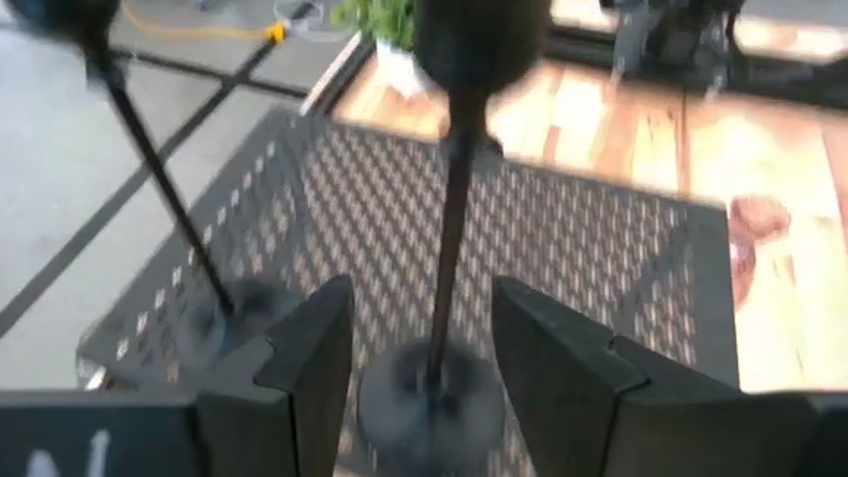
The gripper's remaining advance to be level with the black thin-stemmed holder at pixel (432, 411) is 70 mm.
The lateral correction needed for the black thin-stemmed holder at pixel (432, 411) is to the right.
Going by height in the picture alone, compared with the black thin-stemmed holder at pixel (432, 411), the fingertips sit higher.
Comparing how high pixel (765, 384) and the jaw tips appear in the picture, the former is lower.
